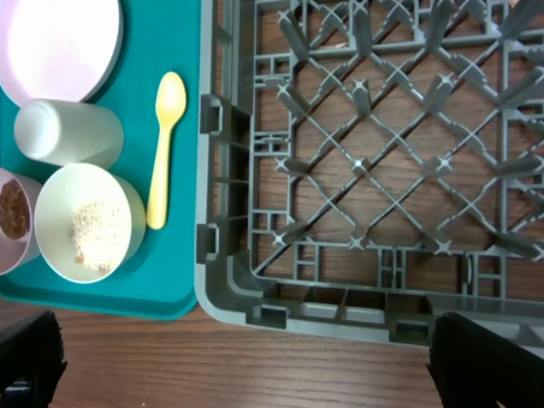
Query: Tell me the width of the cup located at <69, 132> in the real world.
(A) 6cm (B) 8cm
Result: A
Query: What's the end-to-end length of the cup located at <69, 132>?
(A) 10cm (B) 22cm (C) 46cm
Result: A
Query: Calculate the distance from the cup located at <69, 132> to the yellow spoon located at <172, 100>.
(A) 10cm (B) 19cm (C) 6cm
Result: A
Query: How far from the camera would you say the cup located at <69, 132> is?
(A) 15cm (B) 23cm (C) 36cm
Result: C
